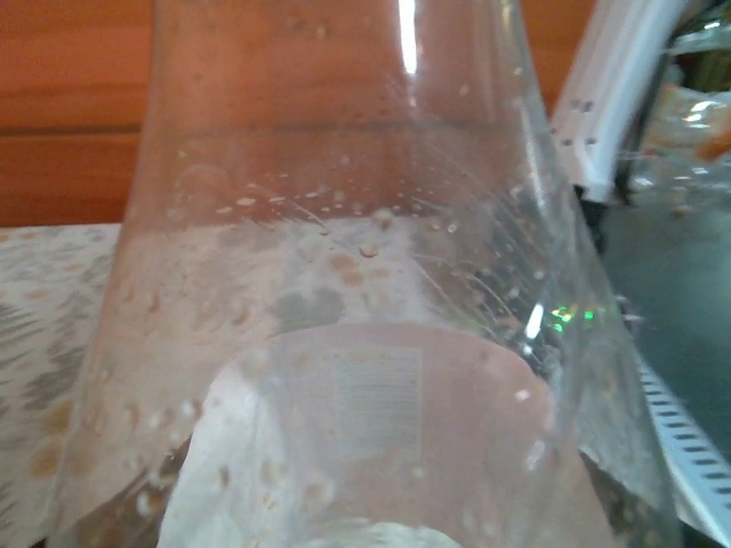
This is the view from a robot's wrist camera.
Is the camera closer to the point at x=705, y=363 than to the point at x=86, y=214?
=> yes
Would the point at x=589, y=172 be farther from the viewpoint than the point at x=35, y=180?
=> no
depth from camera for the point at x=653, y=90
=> 67.2 centimeters
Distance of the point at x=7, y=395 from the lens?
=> 38.7 centimeters
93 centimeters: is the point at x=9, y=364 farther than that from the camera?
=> no
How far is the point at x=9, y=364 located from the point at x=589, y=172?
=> 54.5 centimeters
